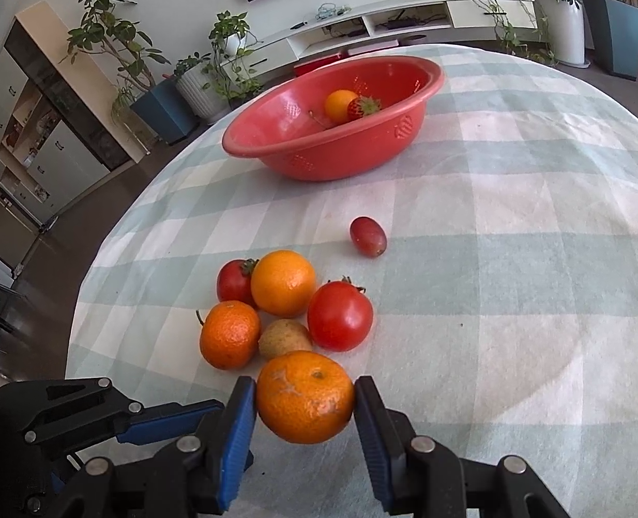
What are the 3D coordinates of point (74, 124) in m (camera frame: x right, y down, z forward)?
(-2.501, -1.547, 2.380)

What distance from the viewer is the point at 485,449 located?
9.7 centimetres

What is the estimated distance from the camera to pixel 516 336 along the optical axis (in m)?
0.124

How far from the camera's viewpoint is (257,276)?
172mm

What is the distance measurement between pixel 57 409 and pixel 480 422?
0.667ft

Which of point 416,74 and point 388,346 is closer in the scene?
point 388,346

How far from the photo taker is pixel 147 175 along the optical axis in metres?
2.253

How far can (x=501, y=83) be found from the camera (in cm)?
27.7

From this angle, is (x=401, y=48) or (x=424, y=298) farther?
(x=401, y=48)

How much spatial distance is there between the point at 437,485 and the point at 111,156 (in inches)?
144.53

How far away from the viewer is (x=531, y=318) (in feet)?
0.413

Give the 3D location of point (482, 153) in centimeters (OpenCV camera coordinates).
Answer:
(12.5, -8.5, 21.1)

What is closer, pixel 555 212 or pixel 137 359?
pixel 555 212

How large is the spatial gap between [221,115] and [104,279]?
2225 millimetres

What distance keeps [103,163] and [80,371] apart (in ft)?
11.729

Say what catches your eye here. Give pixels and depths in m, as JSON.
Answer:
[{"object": "rough-skinned orange", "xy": [230, 335], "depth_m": 0.151}, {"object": "large red tomato", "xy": [340, 316], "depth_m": 0.142}, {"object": "strawberry", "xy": [362, 108], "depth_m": 0.258}, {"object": "mandarin", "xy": [305, 397], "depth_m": 0.101}, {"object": "small greenish-brown fruit", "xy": [285, 339], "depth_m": 0.146}, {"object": "red perforated basin", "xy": [287, 153], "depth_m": 0.205}]

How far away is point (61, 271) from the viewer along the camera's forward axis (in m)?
2.038

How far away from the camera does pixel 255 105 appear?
0.302 metres
